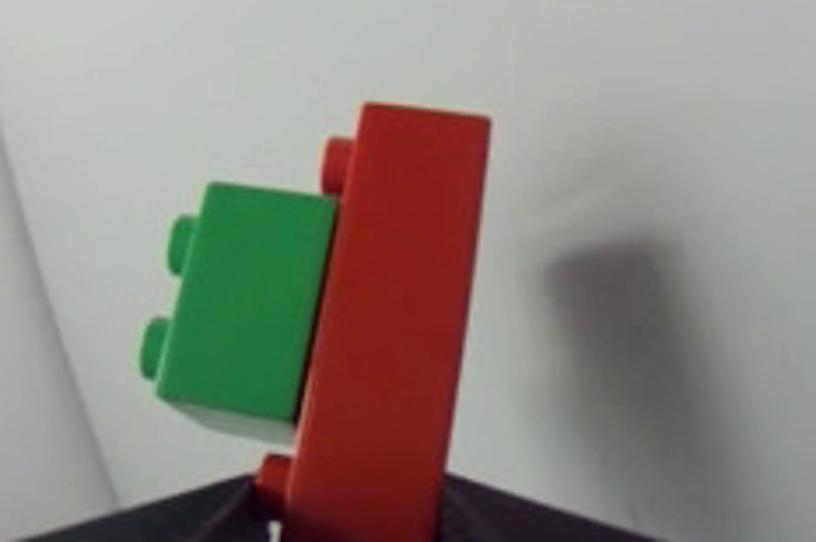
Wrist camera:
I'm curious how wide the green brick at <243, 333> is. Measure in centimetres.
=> 2.1 cm
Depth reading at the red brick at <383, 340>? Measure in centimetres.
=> 11.1 cm
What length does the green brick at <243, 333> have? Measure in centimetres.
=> 3.3 cm
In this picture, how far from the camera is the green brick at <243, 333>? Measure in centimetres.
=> 11.3 cm
